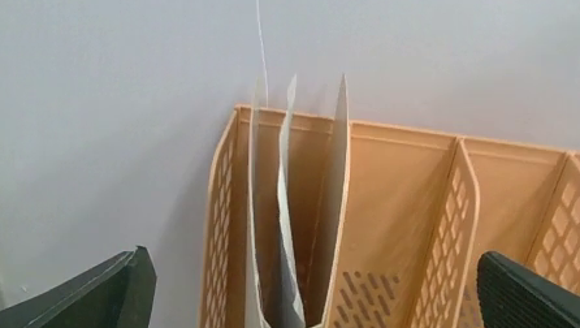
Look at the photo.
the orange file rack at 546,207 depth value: 41 cm
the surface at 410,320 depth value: 47 cm
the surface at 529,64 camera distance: 41 cm
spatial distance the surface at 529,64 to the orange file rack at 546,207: 11 cm
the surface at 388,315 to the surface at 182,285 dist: 18 cm
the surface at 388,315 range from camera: 48 cm
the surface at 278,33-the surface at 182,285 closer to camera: The surface at 278,33
